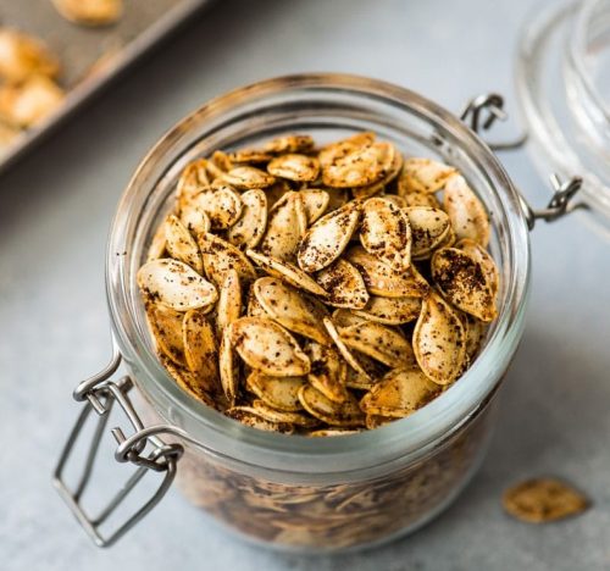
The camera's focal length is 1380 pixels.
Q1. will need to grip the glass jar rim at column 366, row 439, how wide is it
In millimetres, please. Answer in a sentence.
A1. The glass jar rim at column 366, row 439 has a width of 91 millimetres.

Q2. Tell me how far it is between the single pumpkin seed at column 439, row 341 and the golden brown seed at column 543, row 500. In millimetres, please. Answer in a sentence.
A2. distance from the single pumpkin seed at column 439, row 341 to the golden brown seed at column 543, row 500 is roughly 95 millimetres

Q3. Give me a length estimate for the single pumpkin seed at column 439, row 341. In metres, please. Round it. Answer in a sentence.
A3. Physically, the single pumpkin seed at column 439, row 341 is about 0.02 metres in length.

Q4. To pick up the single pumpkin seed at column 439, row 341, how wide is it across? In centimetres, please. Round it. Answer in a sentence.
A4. The real width of the single pumpkin seed at column 439, row 341 is roughly 1 centimetre.

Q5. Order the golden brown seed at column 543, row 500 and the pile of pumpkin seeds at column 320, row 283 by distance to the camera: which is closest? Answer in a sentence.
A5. Of the golden brown seed at column 543, row 500 and the pile of pumpkin seeds at column 320, row 283, the one in front from the camera's view is the pile of pumpkin seeds.

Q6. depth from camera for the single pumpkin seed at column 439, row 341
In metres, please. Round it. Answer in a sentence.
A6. Seen from the camera, the single pumpkin seed at column 439, row 341 lies at a depth of 0.30 metres.

